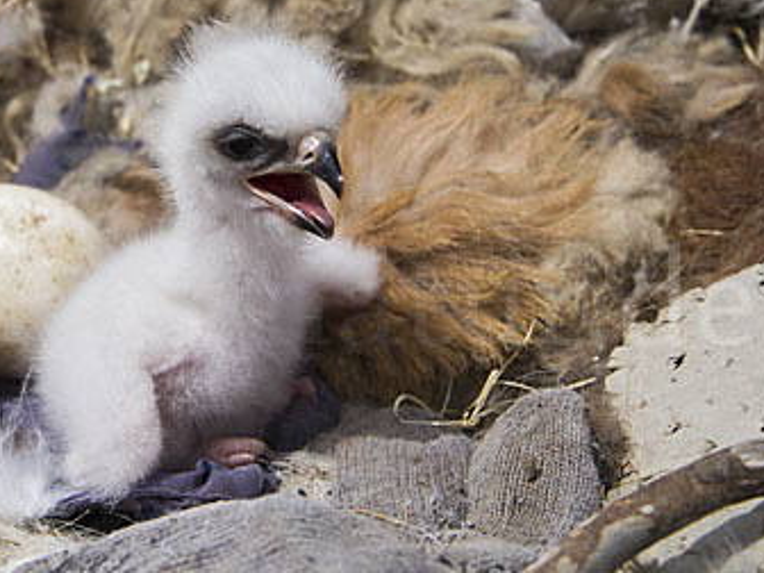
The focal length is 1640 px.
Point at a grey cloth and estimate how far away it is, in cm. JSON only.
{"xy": [535, 471], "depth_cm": 43.9}
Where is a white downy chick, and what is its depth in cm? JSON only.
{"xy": [205, 278], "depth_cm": 48.0}
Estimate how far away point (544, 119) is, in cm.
53.9
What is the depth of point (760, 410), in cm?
43.4
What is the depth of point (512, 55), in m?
0.571
